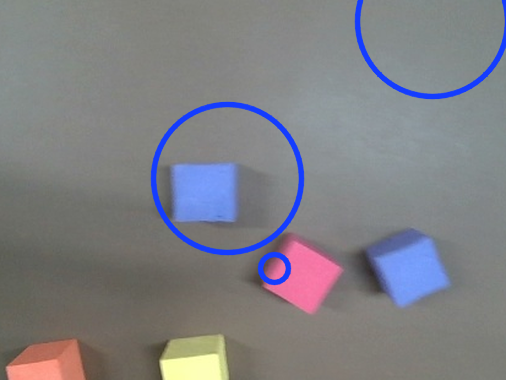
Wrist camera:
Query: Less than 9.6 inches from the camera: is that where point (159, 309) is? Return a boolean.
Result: False
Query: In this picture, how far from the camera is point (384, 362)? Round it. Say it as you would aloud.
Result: Twenty-two inches
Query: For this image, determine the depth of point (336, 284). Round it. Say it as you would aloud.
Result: Twenty-two inches
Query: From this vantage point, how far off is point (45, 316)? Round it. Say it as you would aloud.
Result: Twenty-two inches
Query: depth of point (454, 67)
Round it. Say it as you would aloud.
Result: Twenty-one inches
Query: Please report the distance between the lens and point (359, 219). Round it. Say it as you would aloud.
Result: Twenty-two inches
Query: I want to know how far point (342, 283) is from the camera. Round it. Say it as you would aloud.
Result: Twenty-two inches
